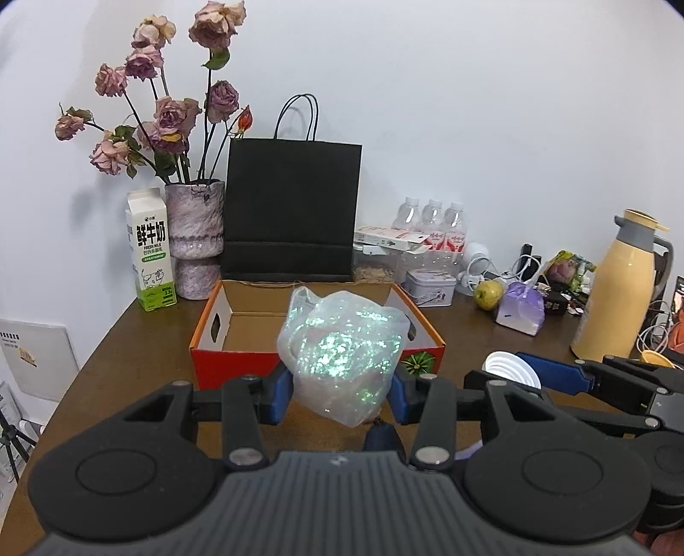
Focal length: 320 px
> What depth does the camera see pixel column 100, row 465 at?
Around 44 mm
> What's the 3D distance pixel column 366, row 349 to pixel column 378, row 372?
Around 10 mm
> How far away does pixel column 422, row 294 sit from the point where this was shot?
Around 683 mm
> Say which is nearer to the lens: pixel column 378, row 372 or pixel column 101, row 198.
Pixel column 378, row 372
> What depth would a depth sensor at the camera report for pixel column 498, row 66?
Around 630 mm
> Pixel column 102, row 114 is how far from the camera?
Around 523 mm
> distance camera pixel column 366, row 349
Around 124 mm
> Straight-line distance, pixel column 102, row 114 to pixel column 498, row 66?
Around 1016 mm
